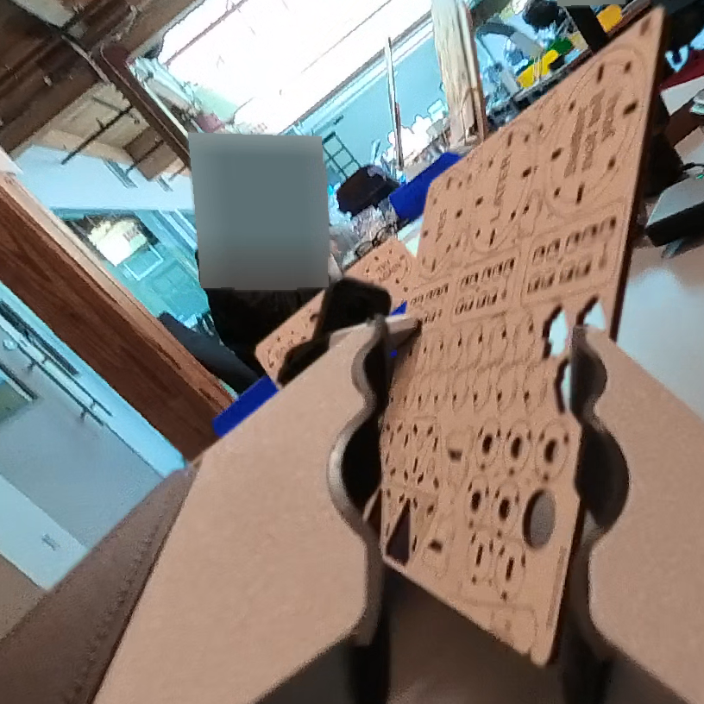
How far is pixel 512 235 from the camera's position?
0.248 meters

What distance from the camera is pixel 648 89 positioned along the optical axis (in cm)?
18.3

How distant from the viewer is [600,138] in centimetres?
20.2

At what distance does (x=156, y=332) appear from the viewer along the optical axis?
2.093 metres

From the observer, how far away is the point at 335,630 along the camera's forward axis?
7.1cm

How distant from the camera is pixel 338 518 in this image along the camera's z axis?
87mm

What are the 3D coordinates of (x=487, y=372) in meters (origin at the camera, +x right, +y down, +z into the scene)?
(0.051, 0.007, 0.243)

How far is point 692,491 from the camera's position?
0.268 feet

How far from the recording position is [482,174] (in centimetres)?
29.0

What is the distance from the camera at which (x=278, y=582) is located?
3.08 inches
